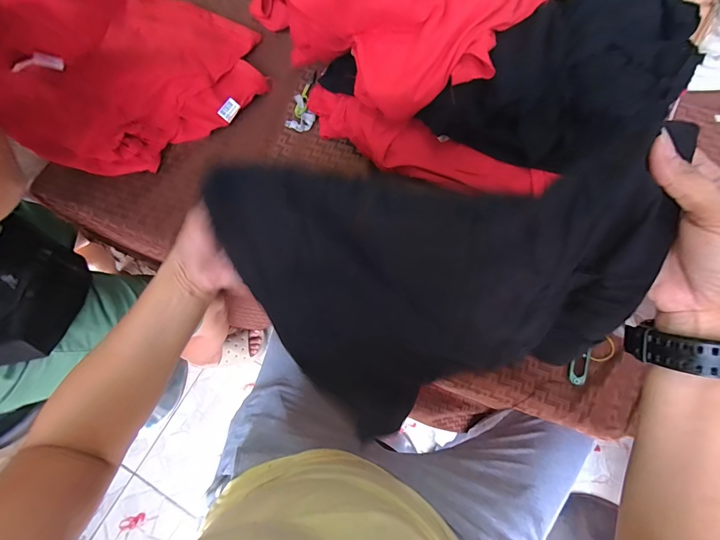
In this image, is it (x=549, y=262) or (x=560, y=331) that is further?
(x=560, y=331)

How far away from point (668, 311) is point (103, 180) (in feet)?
2.28

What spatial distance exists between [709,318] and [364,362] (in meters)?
0.26

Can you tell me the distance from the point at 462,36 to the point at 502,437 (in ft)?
1.91

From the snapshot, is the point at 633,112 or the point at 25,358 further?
the point at 25,358

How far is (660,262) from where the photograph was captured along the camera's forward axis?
0.25 meters

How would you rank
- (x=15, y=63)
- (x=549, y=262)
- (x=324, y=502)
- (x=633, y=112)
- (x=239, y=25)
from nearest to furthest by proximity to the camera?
(x=549, y=262)
(x=324, y=502)
(x=633, y=112)
(x=15, y=63)
(x=239, y=25)

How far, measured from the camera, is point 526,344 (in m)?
0.34

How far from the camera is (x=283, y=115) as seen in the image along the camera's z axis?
1.914ft

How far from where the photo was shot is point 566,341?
0.38 metres

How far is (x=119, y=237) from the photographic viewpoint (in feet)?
1.84

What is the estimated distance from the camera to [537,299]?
285mm

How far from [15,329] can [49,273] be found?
0.09 meters

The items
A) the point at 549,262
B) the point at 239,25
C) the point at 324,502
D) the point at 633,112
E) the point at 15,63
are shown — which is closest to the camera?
the point at 549,262

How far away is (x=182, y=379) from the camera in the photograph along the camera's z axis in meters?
1.11

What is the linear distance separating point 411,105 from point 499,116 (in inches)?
4.83

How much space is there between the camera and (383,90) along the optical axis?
0.47 meters

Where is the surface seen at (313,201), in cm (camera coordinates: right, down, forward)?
(-3.6, -5.2, 26.7)

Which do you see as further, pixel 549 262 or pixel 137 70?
pixel 137 70

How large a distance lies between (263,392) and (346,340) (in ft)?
0.98

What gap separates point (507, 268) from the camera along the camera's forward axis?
0.848 ft

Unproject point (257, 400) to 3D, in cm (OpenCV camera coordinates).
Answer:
(-16.3, 20.7, 55.7)

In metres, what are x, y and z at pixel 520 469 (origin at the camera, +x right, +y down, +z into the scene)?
(0.241, 0.299, 0.528)
